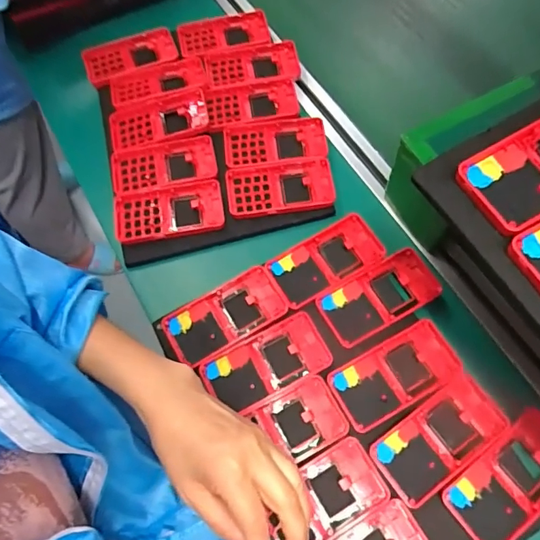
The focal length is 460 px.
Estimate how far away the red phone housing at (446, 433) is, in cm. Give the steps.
Opposite edges: (389, 483), (492, 399)
Real span ≈ 12.1 cm
Span in pixels = sqrt((492 - 389)^2 + (483 - 399)^2) = 133 px
Distance = focal length * real span / span in pixels = 460 * 12.1 / 133 = 41.8 cm
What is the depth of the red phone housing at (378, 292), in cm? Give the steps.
Opposite edges: (327, 325), (428, 267)
Real span ≈ 12.1 cm
Span in pixels = sqrt((428 - 327)^2 + (325 - 267)^2) = 116 px
Distance = focal length * real span / span in pixels = 460 * 12.1 / 116 = 48.0 cm
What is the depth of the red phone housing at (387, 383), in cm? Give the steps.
Opposite edges: (341, 408), (449, 344)
Real span ≈ 12.2 cm
Span in pixels = sqrt((449 - 341)^2 + (408 - 344)^2) = 126 px
Distance = focal length * real span / span in pixels = 460 * 12.2 / 126 = 44.5 cm
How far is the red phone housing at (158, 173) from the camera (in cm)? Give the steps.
Opposite edges: (111, 175), (215, 155)
Real span ≈ 12.7 cm
Span in pixels = sqrt((215 - 111)^2 + (175 - 155)^2) = 106 px
Distance = focal length * real span / span in pixels = 460 * 12.7 / 106 = 55.1 cm
